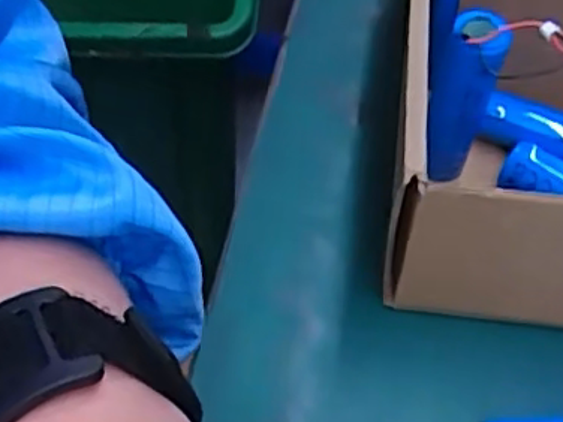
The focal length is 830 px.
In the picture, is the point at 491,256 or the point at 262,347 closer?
the point at 491,256

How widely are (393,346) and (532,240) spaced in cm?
6.3

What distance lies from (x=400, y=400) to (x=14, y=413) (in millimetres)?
122

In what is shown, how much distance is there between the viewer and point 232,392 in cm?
25.9

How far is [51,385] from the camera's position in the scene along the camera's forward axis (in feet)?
0.611

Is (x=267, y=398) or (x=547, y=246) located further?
(x=267, y=398)

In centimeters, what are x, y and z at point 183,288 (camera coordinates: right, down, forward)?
(-2.9, 2.3, 24.9)

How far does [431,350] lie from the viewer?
0.270 meters

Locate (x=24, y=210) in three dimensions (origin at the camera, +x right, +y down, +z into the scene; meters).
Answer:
(-0.068, 0.000, 0.224)

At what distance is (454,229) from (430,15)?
0.090 m

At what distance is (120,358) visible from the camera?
7.96 inches

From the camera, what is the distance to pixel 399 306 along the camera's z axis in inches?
10.77

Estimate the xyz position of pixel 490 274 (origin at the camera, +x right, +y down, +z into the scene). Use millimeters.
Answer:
(64, 20, 251)

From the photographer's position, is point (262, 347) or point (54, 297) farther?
point (262, 347)

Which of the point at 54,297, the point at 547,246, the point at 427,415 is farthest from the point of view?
the point at 427,415

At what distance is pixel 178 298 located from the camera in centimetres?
25.2

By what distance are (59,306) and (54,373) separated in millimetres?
23

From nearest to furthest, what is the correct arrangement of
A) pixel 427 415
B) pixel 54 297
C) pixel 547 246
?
pixel 54 297
pixel 547 246
pixel 427 415

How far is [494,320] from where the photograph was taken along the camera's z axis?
0.896 feet

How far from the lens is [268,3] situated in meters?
1.145

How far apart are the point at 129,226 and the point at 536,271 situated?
0.393ft

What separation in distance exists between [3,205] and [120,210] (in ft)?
0.098

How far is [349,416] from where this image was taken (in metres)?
0.256
